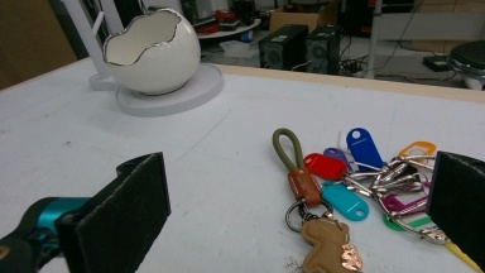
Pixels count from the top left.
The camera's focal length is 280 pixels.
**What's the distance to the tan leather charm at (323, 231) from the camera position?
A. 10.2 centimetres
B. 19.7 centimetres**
B. 19.7 centimetres

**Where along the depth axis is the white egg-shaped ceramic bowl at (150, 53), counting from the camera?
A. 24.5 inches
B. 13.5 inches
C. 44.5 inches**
B. 13.5 inches

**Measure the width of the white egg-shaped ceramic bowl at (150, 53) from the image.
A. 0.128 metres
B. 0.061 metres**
A. 0.128 metres

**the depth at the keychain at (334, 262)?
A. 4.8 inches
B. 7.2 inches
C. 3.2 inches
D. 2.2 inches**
B. 7.2 inches

